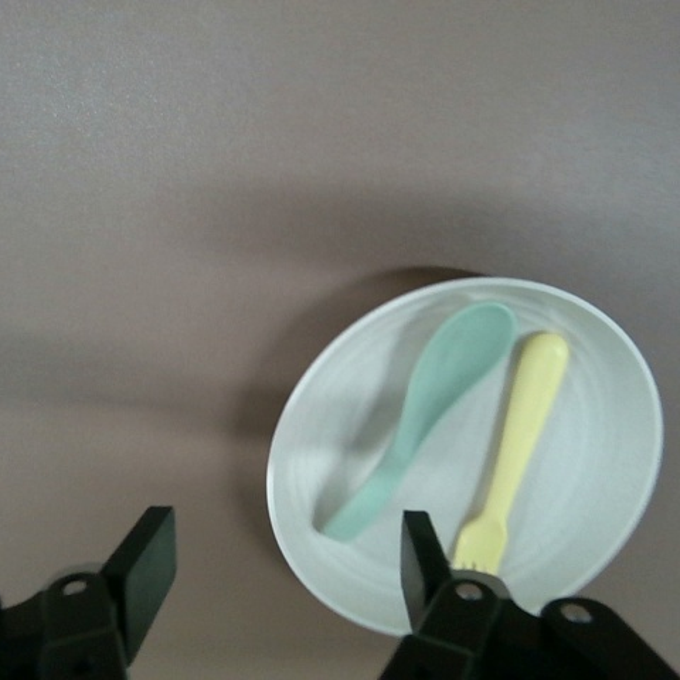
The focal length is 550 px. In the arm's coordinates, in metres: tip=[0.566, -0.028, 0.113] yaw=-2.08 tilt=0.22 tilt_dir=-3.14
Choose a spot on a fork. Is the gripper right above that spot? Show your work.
Fork: pixel (519, 431)
Going straight down, the gripper lands at: (277, 425)
Gap right in the image ≈ 0.124 m
Gap up in the image ≈ -0.017 m
Image right, in the arm's axes = (cos(yaw), sin(yaw)) = (cos(-2.08), sin(-2.08)) = (-0.487, -0.873)
Image up, in the arm's axes = (-sin(yaw), cos(yaw)) = (0.873, -0.487)
Move = gap right · image right + gap up · image up = 0.124 · (-0.487, -0.873) + (-0.017) · (0.873, -0.487) = (-0.075, -0.100) m
Goal = tip + move = (0.566, -0.028) + (-0.075, -0.100) = (0.491, -0.128) m
Distance to move = √((-0.075)² + (-0.100)²) = 0.125 m
Lined up (within 0.02 m)? 0.125 ≥ 0.02, so no
